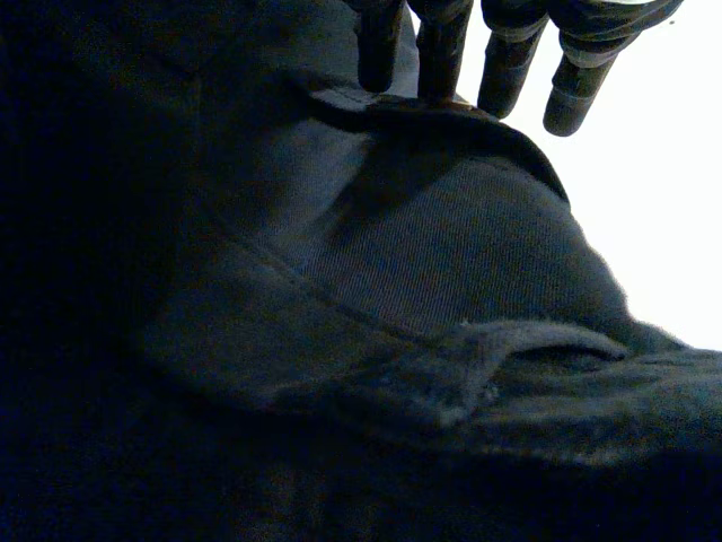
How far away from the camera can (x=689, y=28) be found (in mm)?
441

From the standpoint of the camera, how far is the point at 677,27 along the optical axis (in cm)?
44.5

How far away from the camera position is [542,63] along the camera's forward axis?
0.510 m
